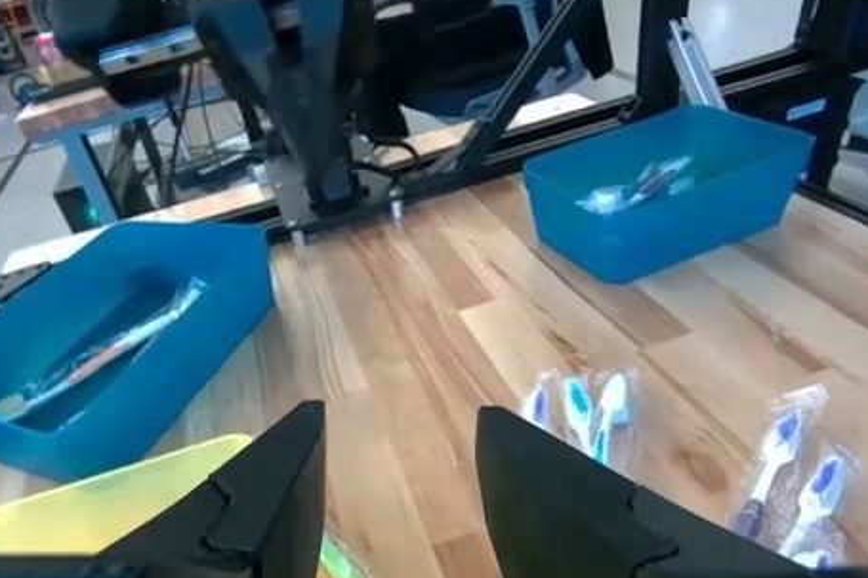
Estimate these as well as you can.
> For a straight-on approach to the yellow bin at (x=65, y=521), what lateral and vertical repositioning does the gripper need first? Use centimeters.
It needs 16.6 centimetres to the left and 15.7 centimetres down.
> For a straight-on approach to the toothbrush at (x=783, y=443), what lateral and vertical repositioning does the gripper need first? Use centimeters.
It needs 21.9 centimetres to the right and 10.8 centimetres down.
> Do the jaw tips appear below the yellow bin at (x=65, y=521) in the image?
No.
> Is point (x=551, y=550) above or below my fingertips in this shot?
Point (x=551, y=550) appears below the fingertips in the shot.
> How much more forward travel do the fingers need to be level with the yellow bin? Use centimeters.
About 18.6 centimetres.
